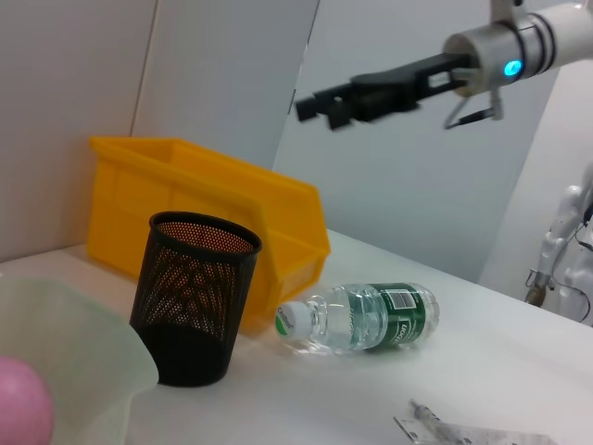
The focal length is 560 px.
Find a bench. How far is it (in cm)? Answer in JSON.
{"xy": [518, 370], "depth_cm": 58.8}
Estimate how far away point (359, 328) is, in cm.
49.4
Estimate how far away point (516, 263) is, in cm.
254.3
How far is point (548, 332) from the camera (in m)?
0.730
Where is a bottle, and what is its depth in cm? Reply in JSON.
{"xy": [361, 316], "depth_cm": 49.6}
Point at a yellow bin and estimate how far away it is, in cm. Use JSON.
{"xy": [134, 199], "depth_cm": 52.2}
